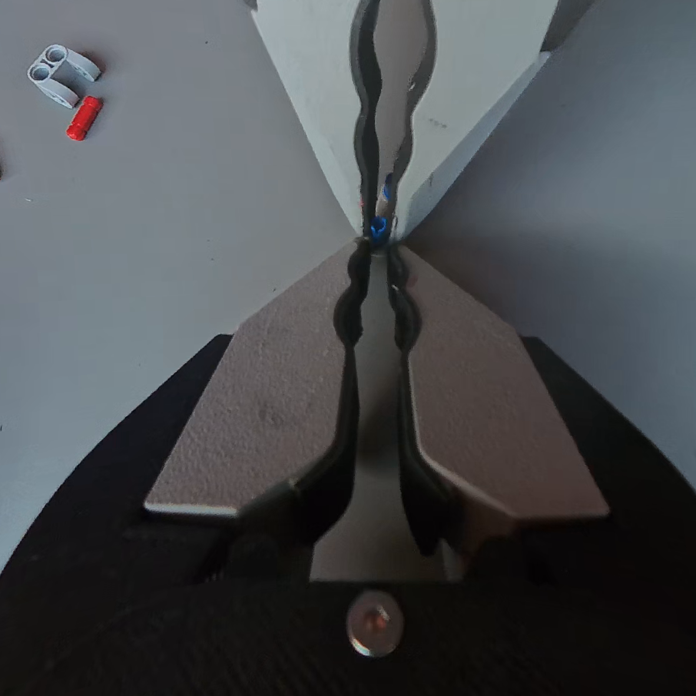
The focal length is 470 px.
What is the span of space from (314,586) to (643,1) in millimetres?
225

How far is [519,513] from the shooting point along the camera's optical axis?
6.6 centimetres

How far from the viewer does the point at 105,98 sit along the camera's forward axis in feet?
0.523

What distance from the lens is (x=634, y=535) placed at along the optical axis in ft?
0.205

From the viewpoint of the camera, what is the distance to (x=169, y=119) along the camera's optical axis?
15.8 centimetres

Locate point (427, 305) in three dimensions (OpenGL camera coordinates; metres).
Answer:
(0.018, 0.010, -0.103)

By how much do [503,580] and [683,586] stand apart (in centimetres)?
2.1

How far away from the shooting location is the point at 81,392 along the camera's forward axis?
0.149 metres

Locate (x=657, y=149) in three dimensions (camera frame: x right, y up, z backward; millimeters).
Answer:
(111, 71, -155)

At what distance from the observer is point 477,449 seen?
74 mm

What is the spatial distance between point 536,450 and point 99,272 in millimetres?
138

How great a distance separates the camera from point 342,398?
0.274 feet

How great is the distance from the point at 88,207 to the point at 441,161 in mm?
116

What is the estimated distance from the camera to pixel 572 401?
8.0cm

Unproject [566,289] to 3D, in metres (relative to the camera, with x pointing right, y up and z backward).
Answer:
(0.072, 0.020, -0.150)

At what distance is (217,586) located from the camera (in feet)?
0.189
